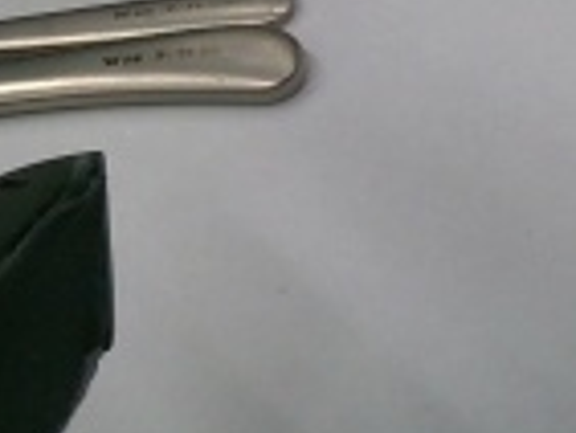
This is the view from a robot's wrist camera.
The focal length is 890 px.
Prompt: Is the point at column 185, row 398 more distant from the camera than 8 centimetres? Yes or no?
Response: yes

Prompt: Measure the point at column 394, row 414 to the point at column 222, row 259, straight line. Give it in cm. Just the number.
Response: 4.1

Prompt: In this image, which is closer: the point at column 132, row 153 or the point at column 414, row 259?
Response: point at column 414, row 259

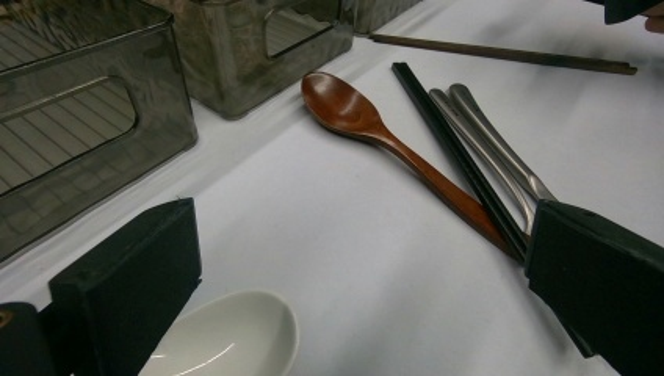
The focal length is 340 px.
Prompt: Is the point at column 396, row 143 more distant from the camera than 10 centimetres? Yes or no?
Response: yes

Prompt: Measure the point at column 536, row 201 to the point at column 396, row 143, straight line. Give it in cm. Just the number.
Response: 8.9

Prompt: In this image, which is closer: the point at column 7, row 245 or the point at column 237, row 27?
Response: point at column 7, row 245

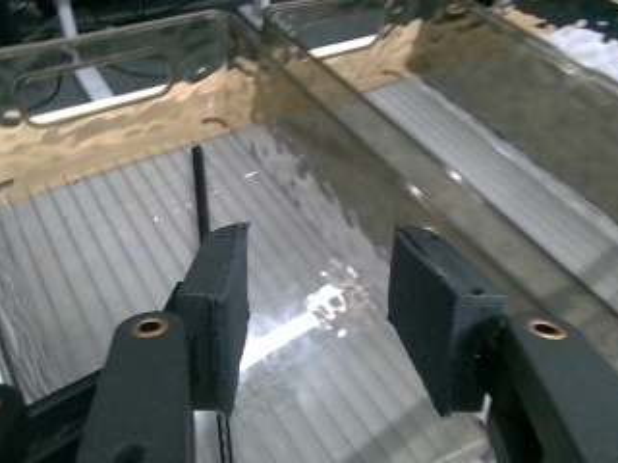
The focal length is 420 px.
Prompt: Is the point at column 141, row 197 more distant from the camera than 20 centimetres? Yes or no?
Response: yes

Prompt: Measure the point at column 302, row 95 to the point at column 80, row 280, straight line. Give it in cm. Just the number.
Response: 14.4

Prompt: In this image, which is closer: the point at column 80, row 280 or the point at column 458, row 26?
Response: point at column 80, row 280

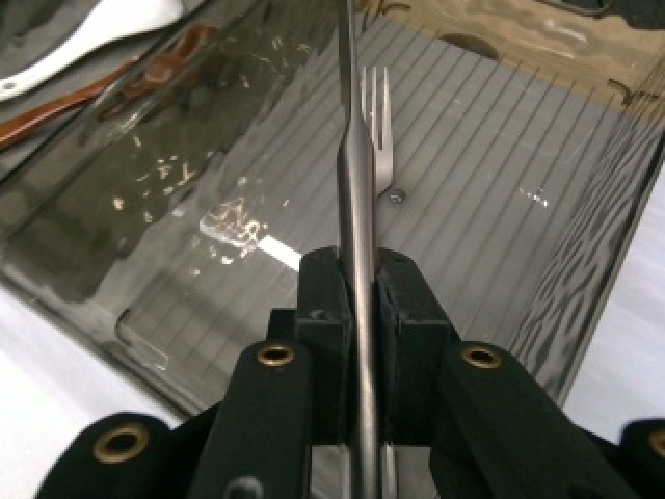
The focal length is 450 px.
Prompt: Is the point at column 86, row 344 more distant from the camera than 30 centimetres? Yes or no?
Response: no

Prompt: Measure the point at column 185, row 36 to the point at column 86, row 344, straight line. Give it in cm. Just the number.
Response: 13.6

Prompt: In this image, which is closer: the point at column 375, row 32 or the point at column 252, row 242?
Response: point at column 252, row 242

